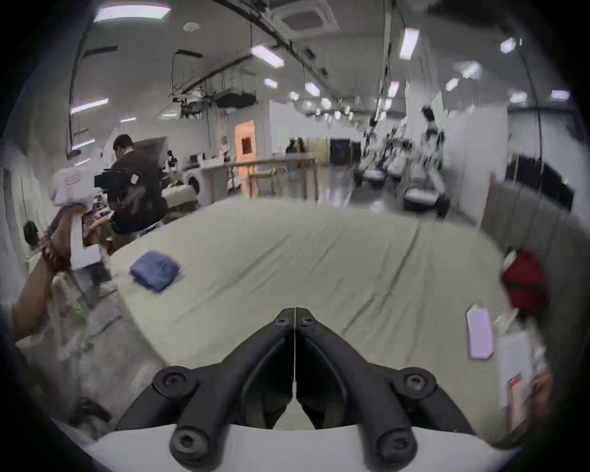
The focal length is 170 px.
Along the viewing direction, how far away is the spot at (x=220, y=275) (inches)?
~20.9 in
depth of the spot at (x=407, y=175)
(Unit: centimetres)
~353.4 cm
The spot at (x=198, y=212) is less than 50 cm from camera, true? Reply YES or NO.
NO
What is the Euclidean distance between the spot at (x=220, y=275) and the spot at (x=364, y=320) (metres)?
~0.449 m
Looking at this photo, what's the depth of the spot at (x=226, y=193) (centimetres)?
~303.0 cm
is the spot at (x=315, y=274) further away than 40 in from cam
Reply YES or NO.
NO
